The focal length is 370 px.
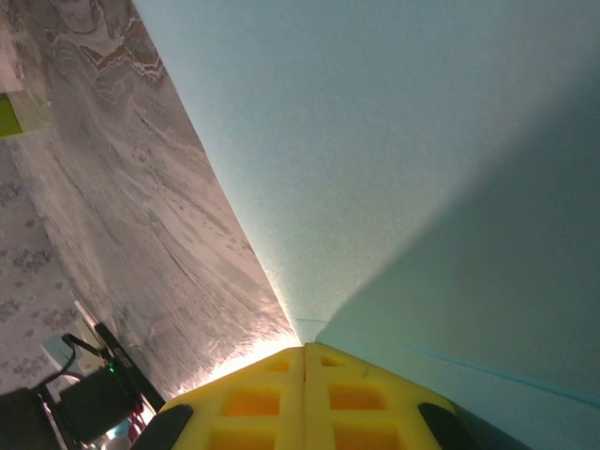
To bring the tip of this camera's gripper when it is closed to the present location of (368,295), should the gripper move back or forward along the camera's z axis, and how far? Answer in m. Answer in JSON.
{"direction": "back", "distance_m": 0.024}

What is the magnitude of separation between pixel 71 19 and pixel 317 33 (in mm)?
125

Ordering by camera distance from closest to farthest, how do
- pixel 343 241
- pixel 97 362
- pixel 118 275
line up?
1. pixel 343 241
2. pixel 118 275
3. pixel 97 362

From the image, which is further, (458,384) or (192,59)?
(192,59)

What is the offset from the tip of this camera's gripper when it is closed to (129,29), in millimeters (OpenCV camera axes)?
(-49, -91, 9)

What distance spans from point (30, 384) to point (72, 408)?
35.4cm

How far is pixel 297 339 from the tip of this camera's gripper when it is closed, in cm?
0.7

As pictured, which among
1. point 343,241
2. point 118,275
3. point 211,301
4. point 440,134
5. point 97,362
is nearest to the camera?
point 440,134

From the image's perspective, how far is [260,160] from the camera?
7.9 cm

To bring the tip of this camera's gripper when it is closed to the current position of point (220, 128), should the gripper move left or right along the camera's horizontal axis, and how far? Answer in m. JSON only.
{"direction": "left", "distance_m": 0.020}

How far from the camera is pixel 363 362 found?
80mm

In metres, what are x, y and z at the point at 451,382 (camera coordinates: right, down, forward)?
(0.026, 0.027, 0.063)

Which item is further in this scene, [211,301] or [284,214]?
[211,301]

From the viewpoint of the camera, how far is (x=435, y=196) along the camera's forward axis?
52mm

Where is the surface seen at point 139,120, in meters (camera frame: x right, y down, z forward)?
(-0.054, -0.035, 0.122)

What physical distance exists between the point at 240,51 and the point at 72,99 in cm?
14.3

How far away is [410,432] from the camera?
0.056m

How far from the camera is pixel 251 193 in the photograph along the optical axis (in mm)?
86

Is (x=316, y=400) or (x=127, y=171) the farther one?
(x=127, y=171)

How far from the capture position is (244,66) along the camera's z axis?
0.070 m

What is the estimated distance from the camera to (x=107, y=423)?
0.369 metres

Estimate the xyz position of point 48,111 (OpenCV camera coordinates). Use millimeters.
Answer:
(-154, -70, 221)

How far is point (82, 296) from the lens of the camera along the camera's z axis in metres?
0.506

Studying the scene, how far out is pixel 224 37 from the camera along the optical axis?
2.82 inches

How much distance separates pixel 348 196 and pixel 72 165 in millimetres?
227

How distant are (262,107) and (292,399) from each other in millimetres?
55

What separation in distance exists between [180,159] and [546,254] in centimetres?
9.6
